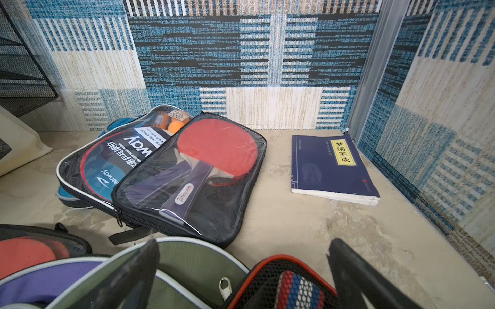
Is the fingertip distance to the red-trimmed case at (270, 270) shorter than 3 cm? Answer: No.
